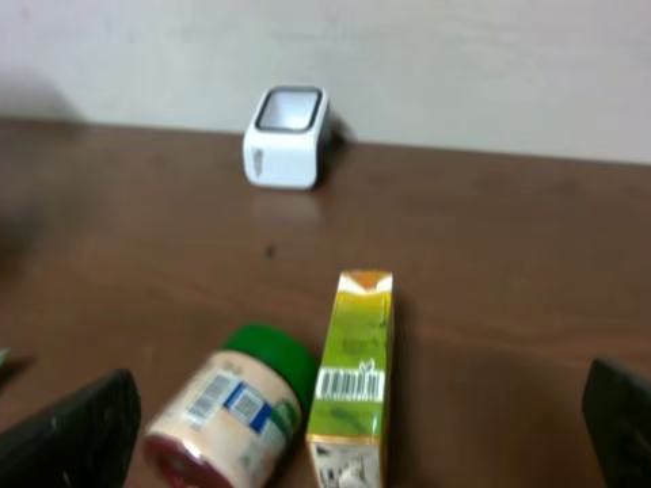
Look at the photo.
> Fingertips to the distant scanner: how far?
Approximately 17.1 inches
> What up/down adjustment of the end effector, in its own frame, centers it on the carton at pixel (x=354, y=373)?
Down: 3.8 inches
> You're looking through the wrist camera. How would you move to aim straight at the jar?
Left: 2.4 inches, down: 3.7 inches
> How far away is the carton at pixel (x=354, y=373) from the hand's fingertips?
Approximately 6.1 inches
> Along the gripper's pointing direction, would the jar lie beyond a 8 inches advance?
No
